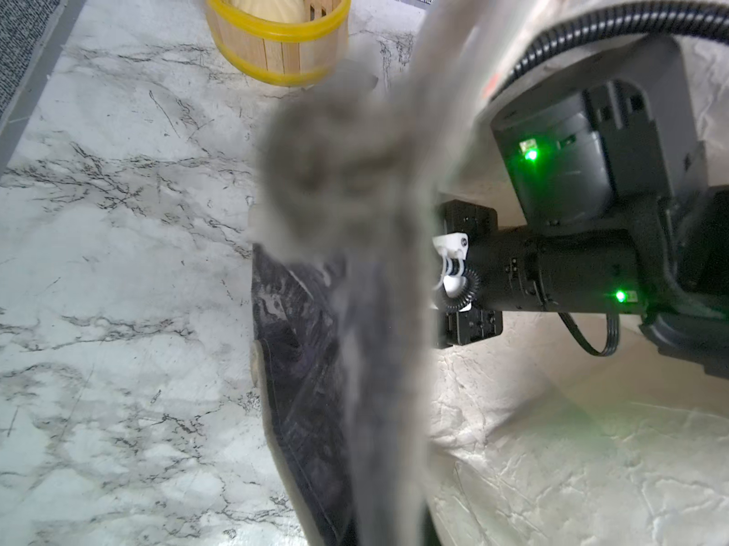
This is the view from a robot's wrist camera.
less depth (pixel (208, 479) vs pixel (172, 151)):
pixel (208, 479)
pixel (197, 32) or pixel (257, 480) farther away:
pixel (197, 32)
pixel (235, 105) camera range (cm):
35
camera range to pixel (109, 244) (cm):
29
est. distance pixel (448, 411) to pixel (109, 244) (cm):
34
pixel (448, 411) z-depth (cm):
28
Euclidean distance pixel (208, 479) to pixel (197, 32) (cm):
43
